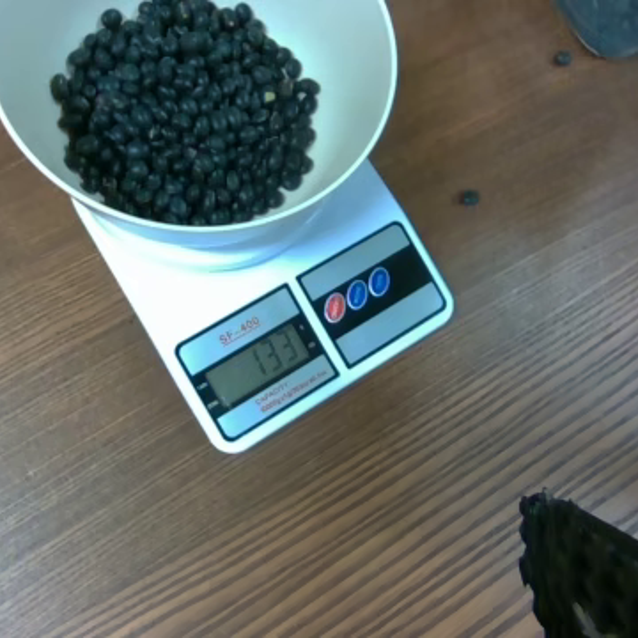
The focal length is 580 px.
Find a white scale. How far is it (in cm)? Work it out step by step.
Location: (272, 330)
Edges: (150, 332), (391, 193)
Size in pixels = √((391 − 150)² + (332 − 193)²) = 278 px
Real size ≈ 15.0 cm
Depth = focal length × real size ÷ size in pixels = 580 × 15.0 ÷ 278 = 31.3 cm
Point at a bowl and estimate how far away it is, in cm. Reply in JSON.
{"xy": [339, 34], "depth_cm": 27.4}
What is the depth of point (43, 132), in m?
0.25
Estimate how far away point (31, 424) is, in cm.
29.0
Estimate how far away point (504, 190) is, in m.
0.35
